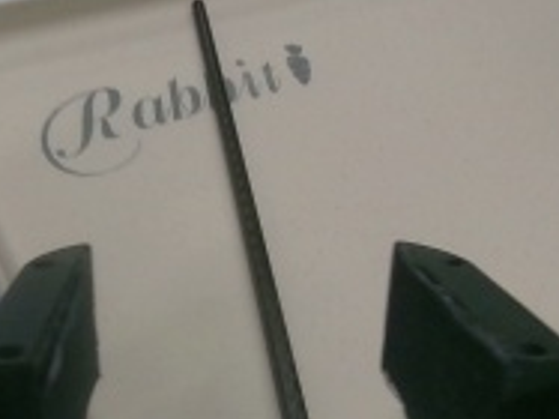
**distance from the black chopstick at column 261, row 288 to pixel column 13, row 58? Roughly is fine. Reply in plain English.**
About 4 inches, straight-line.

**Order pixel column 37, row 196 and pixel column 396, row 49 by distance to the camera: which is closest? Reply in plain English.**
Pixel column 37, row 196 is in front.

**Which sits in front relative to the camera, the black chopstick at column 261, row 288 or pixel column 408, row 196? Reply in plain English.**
It looks like the black chopstick at column 261, row 288 is nearer.

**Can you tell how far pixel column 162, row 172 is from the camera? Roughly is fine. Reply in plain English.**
About 7 inches.

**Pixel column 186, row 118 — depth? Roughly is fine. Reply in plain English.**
I'd say 8 inches.

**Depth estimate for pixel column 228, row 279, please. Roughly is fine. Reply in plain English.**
That's 7 inches.

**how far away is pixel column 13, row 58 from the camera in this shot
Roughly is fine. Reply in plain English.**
It's 8 inches away.

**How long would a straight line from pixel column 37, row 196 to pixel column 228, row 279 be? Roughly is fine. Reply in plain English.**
Somewhere around 2 inches.

